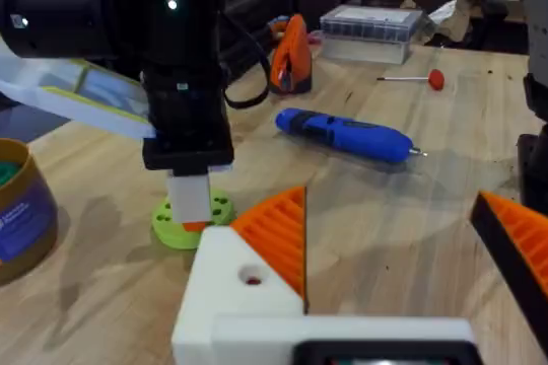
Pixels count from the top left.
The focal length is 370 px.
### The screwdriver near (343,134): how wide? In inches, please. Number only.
1.8

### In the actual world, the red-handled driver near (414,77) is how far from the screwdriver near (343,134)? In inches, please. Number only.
12.5

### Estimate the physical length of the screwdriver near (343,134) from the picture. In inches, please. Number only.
8.1

